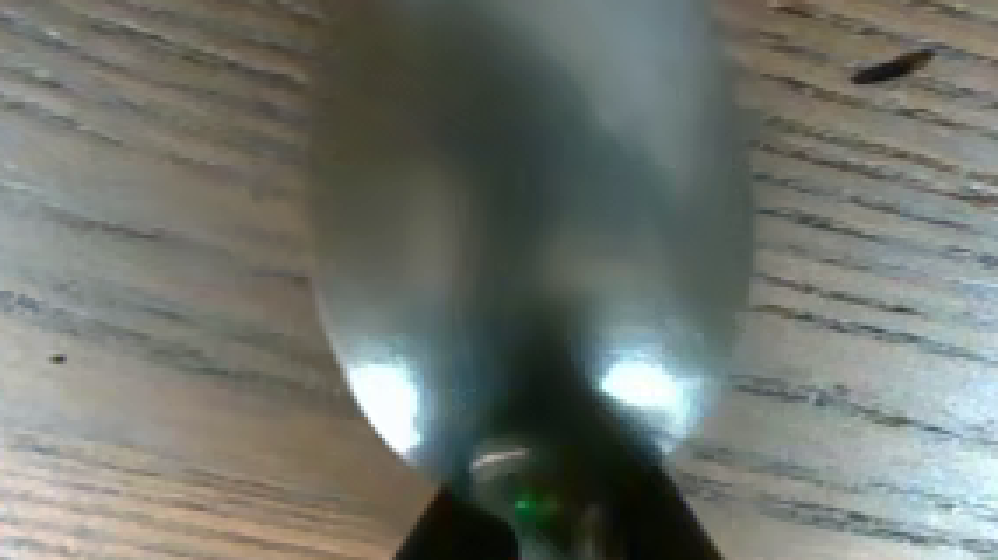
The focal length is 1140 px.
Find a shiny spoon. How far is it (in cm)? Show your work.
Position in the image: (530, 124)
Endpoints: (316, 273), (747, 273)
Size in pixels = 747 − 316 = 431 px
Physical size ≈ 3.2 cm
Distance = focal length × physical size ÷ size in pixels = 1140 × 3.2 ÷ 431 = 8.5 cm
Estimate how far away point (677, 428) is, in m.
0.090
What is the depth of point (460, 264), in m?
0.082
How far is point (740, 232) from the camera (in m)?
0.083
